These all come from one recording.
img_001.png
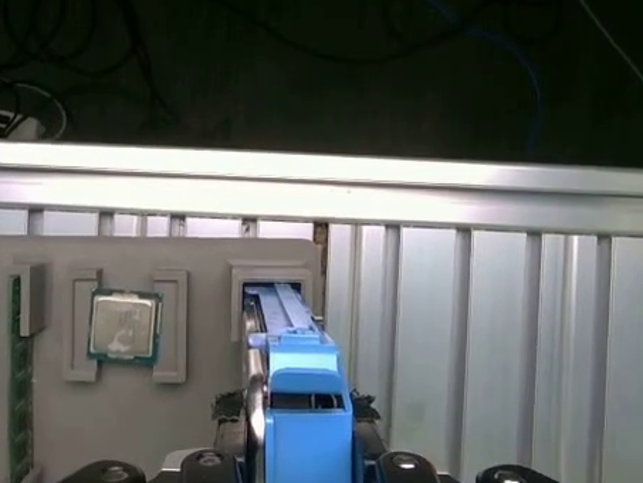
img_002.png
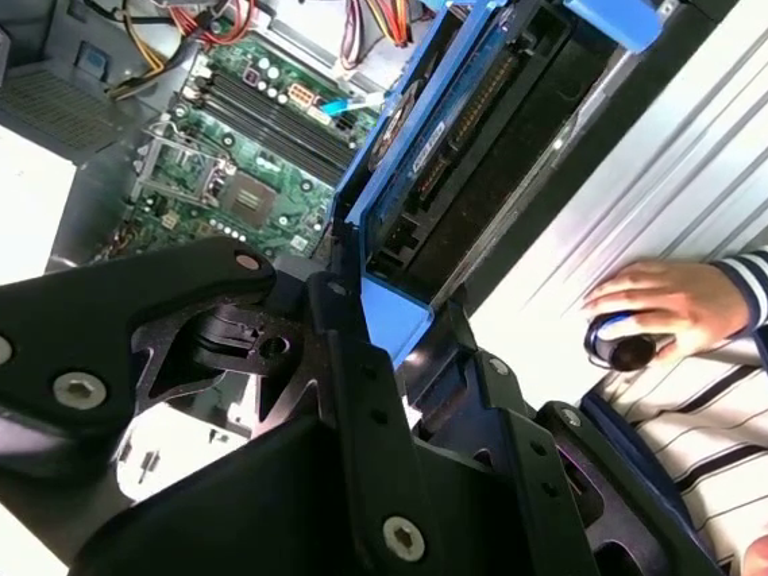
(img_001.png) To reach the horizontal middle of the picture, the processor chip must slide right.
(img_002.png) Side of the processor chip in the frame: left.
